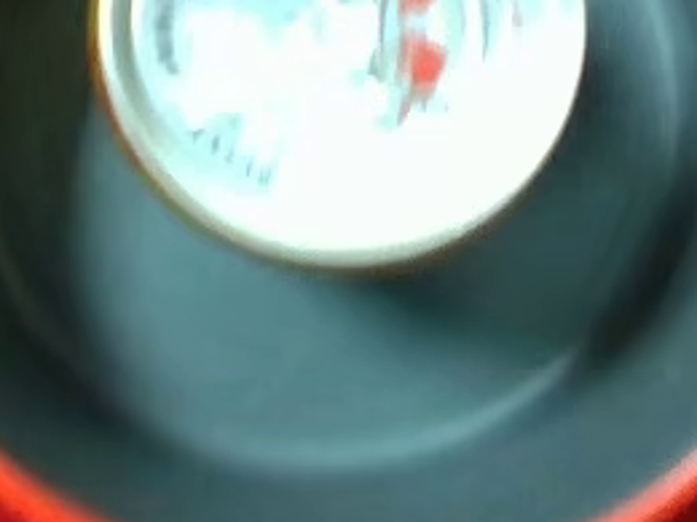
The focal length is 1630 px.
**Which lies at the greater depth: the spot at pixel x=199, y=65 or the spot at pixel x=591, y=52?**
spot at pixel x=591, y=52

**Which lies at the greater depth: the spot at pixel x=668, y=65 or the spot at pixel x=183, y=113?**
spot at pixel x=668, y=65

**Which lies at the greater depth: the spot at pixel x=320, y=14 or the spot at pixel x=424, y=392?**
spot at pixel x=424, y=392

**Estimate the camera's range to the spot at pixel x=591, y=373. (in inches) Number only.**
11.3

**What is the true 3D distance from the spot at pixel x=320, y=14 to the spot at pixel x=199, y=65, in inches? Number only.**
0.6

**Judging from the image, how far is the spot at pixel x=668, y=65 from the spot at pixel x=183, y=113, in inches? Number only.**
4.6

